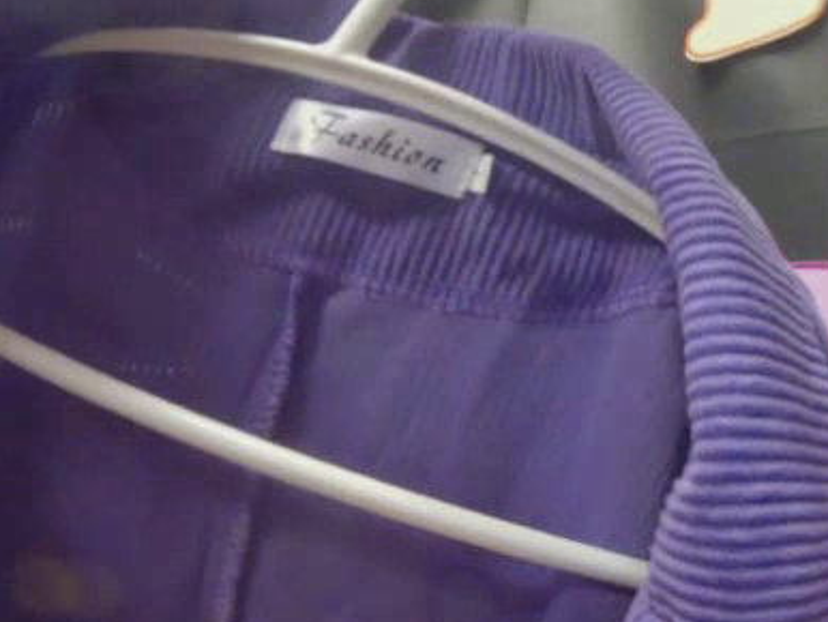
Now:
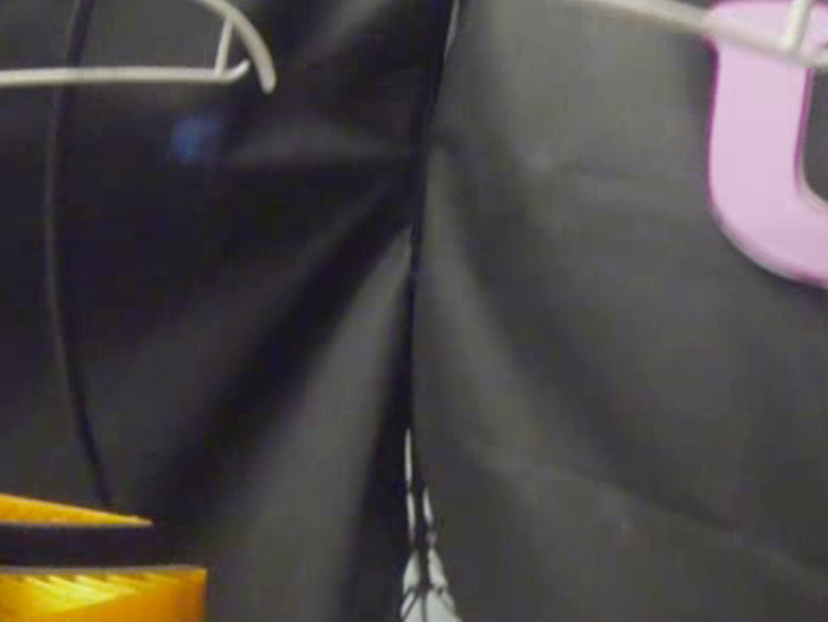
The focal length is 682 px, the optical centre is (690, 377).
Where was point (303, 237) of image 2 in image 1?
hidden
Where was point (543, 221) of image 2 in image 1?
hidden
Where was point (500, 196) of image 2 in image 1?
hidden
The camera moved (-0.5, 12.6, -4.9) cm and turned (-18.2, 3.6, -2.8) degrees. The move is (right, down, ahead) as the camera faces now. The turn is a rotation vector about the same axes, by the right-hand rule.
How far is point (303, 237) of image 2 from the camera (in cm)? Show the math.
Match in image 1: hidden, so can't triangulate
Estimated depth: about 66.5 cm
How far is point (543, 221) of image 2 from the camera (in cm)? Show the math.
Match in image 1: hidden, so can't triangulate
Estimated depth: about 70.0 cm
